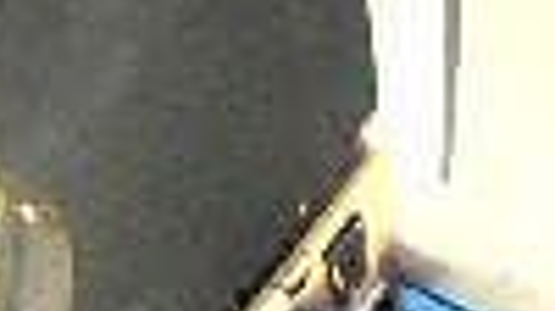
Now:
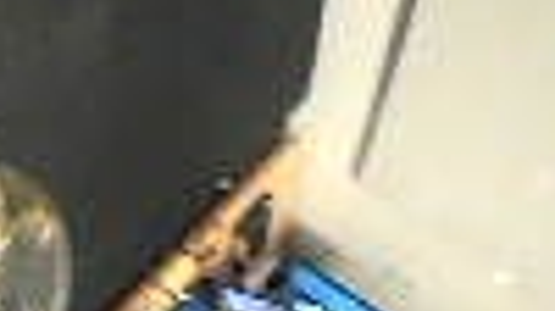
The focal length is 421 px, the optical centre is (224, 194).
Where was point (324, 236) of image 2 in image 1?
[428, 255]
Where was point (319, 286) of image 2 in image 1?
[431, 307]
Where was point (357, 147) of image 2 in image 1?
[441, 153]
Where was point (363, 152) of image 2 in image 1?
[447, 158]
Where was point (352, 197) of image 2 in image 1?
[446, 205]
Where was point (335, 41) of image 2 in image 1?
[392, 44]
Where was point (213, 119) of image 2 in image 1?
[273, 143]
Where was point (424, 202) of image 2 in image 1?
[522, 197]
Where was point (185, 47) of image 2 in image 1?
[225, 74]
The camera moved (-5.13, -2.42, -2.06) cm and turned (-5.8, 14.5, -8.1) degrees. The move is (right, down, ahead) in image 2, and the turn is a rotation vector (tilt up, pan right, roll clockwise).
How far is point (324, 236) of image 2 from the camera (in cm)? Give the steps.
Match in image 1: (428, 255)
Lens distortion: too large to triangulate
Depth ≈ 123.7 cm
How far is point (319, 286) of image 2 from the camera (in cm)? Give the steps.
Match in image 1: (431, 307)
Lens distortion: too large to triangulate
Depth ≈ 138.7 cm
